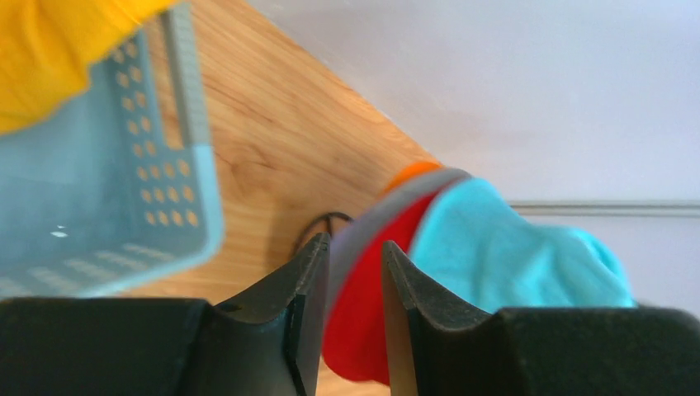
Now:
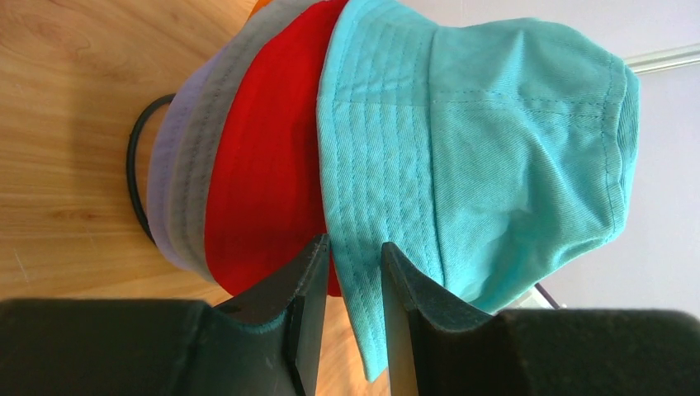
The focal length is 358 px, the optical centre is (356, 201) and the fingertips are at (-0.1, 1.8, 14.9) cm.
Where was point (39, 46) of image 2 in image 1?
[261, 196]
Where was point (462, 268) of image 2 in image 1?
out of view
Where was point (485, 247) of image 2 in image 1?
out of view
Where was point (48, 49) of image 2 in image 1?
[265, 196]
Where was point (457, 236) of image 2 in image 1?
out of view
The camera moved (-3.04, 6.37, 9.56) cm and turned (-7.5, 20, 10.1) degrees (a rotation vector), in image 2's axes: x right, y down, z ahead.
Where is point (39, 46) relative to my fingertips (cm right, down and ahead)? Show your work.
Same point in image 1: (261, 196)
Lens distortion: small
Corrected for the turn = (261, 196) rotated by (7.5, -20, -10.1) degrees = (102, 176)
Disparity in y = 176 - 46 = 130 px
Pixels from centre = 176 - 201 = -25 px
Depth = (focal length · move down - pixels from centre · move ahead) / disparity = (358 · 6.37 - (-25) · 9.56) / 130 = (2280.46 - (-239)) / 130 = 2519.46 / 130 = 19.4 cm
Right of the camera ≈ -17.5 cm
Down from the camera ≈ -8.5 cm
Offset = (right, down, depth) - fingertips = (-17.5, -8.5, 19.4) - (-0.1, 1.8, 14.9) = (-17.4, -10.3, 4.5) cm
Between the fingers? no
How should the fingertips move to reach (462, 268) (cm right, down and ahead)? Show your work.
Same point in image 1: out of view, so can't triangulate
Depth by eye ≈ 14.9 cm
Right of the camera = (x - centre x) · depth / focal length = (462 - 356) · 14.9 / 358 = 4.4 cm
Down from the camera = (y - centre y) · depth / focal length = (268 - 201) · 14.9 / 358 = 2.8 cm
Offset = (right, down, depth) - fingertips = (4.4, 2.8, 14.9) - (-0.1, 1.8, 14.9) = (4.5, 1.0, 0.0) cm
Between the fingers? maybe
